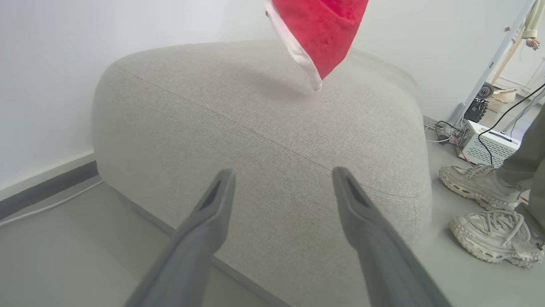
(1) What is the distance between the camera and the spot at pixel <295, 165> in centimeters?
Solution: The camera is 29.0 cm from the spot at pixel <295, 165>.
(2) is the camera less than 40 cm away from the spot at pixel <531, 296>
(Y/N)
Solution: N
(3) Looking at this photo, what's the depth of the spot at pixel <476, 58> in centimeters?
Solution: Its depth is about 108.2 cm.
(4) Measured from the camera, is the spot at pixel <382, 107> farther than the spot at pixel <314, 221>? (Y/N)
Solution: Y
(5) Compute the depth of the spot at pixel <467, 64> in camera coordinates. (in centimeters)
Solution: Maybe 110.3 cm.
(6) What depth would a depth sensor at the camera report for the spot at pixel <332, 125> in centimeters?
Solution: Looks like 32.2 cm.
